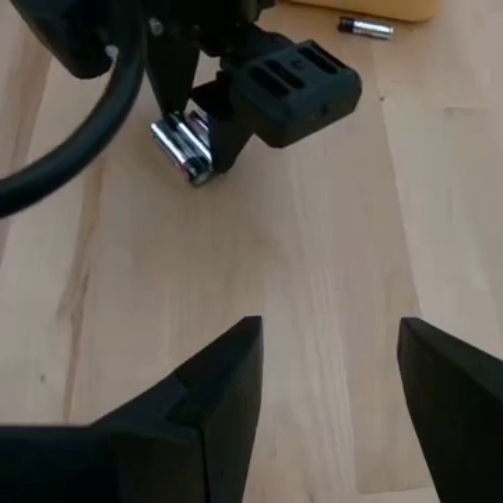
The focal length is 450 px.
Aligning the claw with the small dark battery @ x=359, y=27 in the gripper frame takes 1.7 in to the right and 3.9 in up.
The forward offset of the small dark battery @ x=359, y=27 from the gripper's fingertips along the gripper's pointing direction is 11.9 in.
